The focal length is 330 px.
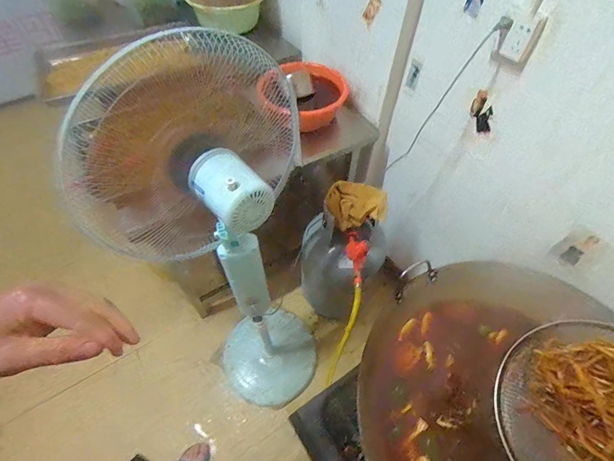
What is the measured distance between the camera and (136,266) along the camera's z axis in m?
1.22

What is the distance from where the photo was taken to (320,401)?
30.58 inches

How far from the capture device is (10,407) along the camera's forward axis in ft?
3.67

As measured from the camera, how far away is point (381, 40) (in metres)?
0.88

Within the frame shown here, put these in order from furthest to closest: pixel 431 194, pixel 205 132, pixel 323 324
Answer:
pixel 323 324, pixel 431 194, pixel 205 132

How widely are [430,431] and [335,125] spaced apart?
0.85 meters

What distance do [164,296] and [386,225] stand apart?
37.15 inches

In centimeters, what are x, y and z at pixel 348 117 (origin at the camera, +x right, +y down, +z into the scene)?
(13.3, -35.9, 104.6)

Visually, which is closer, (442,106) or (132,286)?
(442,106)

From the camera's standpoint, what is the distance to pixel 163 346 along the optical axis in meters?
1.37

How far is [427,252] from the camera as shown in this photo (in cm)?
124.1

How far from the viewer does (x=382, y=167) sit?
1.20m

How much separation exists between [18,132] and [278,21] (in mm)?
955

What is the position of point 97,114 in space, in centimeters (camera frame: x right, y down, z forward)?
(-30.9, -17.1, 48.5)

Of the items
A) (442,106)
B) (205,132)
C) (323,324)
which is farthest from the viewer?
(323,324)

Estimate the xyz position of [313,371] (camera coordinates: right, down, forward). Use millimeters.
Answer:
(25, 559, 1306)

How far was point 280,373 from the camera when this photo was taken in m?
1.31

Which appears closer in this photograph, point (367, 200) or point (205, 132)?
point (205, 132)

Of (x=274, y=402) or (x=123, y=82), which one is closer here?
(x=123, y=82)

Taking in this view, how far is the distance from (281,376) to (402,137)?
1.00 meters

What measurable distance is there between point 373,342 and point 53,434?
1.20m

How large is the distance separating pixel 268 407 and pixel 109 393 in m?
0.60

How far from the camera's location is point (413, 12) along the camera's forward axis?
791mm
